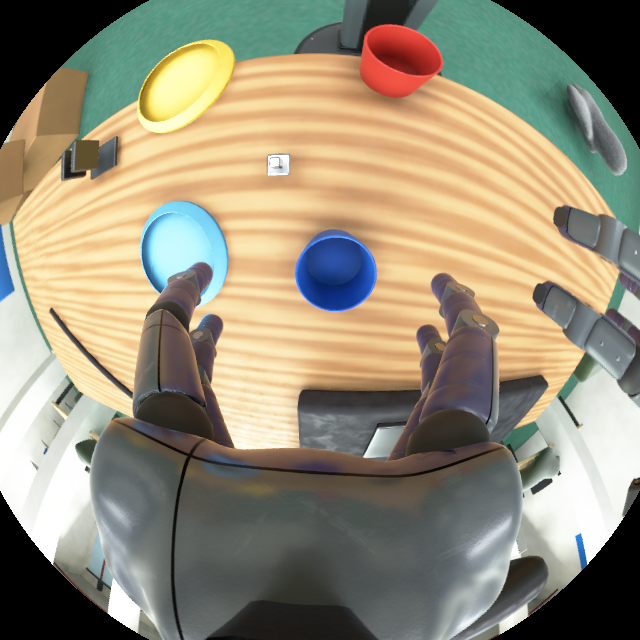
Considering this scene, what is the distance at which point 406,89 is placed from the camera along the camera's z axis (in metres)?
0.138

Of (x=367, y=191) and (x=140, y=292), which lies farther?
(x=140, y=292)

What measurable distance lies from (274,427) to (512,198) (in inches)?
28.18

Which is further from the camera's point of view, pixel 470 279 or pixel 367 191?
pixel 470 279

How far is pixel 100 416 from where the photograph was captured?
4.758 ft

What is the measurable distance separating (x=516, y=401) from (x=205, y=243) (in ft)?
2.595

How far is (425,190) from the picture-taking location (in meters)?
0.235

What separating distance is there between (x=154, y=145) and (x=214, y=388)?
19.68 inches

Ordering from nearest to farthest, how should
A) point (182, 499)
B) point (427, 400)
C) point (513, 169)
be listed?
1. point (182, 499)
2. point (427, 400)
3. point (513, 169)

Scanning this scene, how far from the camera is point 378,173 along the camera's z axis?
229mm

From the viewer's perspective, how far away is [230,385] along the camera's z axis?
438 mm

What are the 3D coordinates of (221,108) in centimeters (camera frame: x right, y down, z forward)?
(-13.3, -28.7, 17.4)

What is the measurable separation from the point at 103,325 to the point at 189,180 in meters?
0.455

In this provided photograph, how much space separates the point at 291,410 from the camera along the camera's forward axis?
475 millimetres

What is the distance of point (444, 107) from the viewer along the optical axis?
0.162 metres

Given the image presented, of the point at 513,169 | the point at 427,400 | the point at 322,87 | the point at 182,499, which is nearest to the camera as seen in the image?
the point at 182,499

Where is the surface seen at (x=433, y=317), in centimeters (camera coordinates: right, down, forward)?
(19.3, -0.4, 33.8)

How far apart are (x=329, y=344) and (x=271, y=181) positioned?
10.57 inches

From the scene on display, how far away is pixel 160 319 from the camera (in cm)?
6.8

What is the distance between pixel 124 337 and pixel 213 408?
519 mm

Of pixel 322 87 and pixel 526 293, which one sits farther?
pixel 526 293

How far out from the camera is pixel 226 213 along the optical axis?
10.19 inches

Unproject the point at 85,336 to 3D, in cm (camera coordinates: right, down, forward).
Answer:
(-73.1, 5.1, 39.6)
